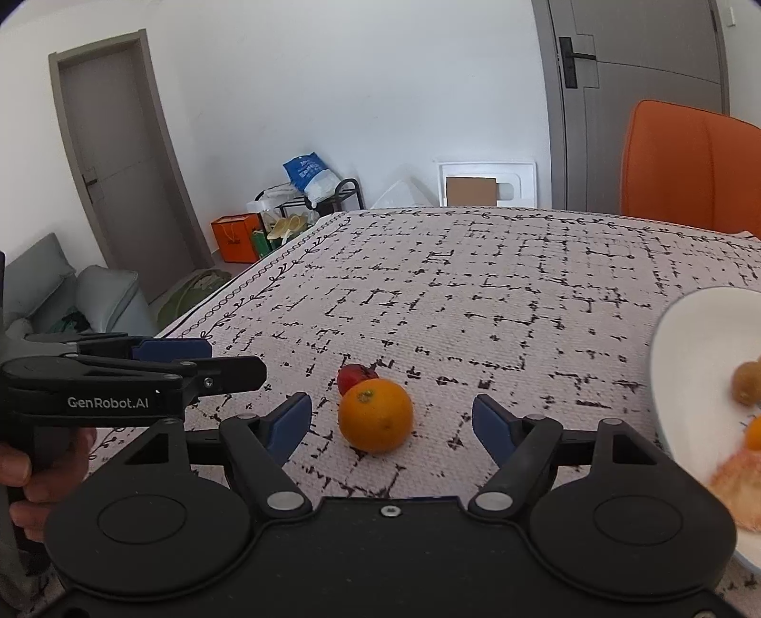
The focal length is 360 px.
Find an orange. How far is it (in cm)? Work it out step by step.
Pixel: (376, 408)
Opposite edges: (338, 415), (412, 415)
Apparent size = 412 - 338 = 74 px
Physical size ≈ 3.7 cm
Depth = focal length × physical size / apparent size = 360 × 3.7 / 74 = 18.0 cm
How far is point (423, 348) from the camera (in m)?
0.231
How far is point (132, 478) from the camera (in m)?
0.052
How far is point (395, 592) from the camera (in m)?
0.037
